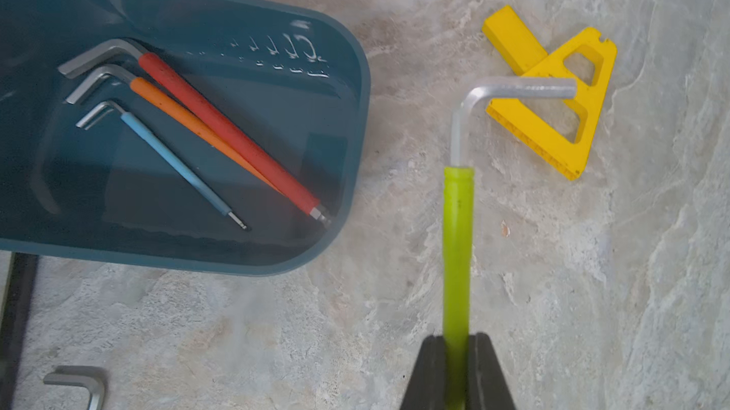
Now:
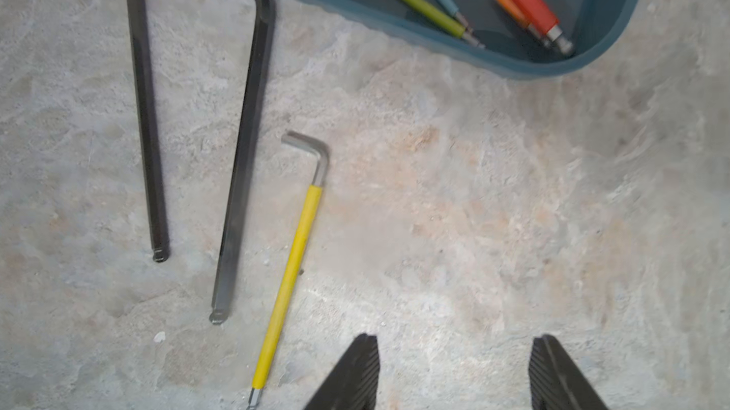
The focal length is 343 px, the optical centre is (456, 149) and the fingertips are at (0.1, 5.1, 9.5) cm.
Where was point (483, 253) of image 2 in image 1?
out of view
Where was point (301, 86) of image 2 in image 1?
[72, 312]
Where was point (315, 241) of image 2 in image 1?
out of view
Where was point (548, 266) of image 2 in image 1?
out of view
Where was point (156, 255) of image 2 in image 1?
out of view
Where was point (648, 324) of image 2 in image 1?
out of view
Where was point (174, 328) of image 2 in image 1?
out of view
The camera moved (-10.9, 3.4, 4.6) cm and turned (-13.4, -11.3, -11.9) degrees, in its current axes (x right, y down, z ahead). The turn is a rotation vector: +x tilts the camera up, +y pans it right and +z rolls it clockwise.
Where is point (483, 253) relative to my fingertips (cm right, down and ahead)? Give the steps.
Same point in image 1: out of view, so can't triangulate
Estimated depth ~ 24.1 cm
Right of the camera ~ 1.9 cm
Down from the camera ~ 6.8 cm
From the fingertips = (right, down, depth) - fingertips = (1.9, 6.8, 24.1) - (0.1, 5.1, 9.5) = (1.8, 1.7, 14.6) cm
Between the fingers? no
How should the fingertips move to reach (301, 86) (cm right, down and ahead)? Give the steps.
Same point in image 1: (72, 312)
Lens distortion: small
Without the rotation = (72, 312) rotated by (13.4, 11.3, 11.9) degrees = (199, 147)
Disparity in x = 199 - 301 = -102 px
Pixels from centre = 199 - 456 = -257 px
Depth = (focal length * move right - pixels from centre * move ahead) / disparity = (343 * (-10.9) - (-257) * 4.6) / (-102) = (-3738.7 - (-1182.2)) / (-102) = -2556.5 / (-102) = 25.1 cm
Right of the camera ~ -11.3 cm
Down from the camera ~ -4.3 cm
From the fingertips = (right, down, depth) - fingertips = (-11.3, -4.3, 25.1) - (0.1, 5.1, 9.5) = (-11.4, -9.4, 15.6) cm
Between the fingers? no
